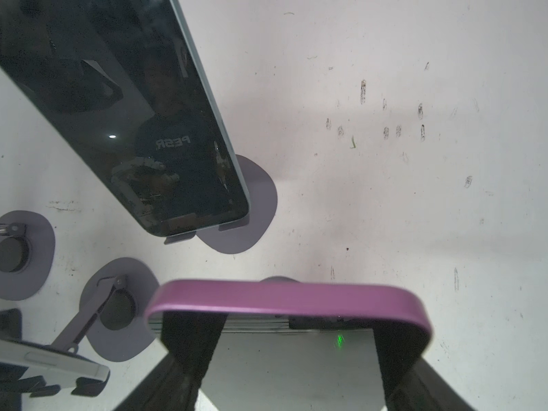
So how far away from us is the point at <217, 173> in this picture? 12.5 cm, roughly.
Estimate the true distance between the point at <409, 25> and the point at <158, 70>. Just about 24.3 cm.
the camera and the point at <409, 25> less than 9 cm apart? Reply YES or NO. NO
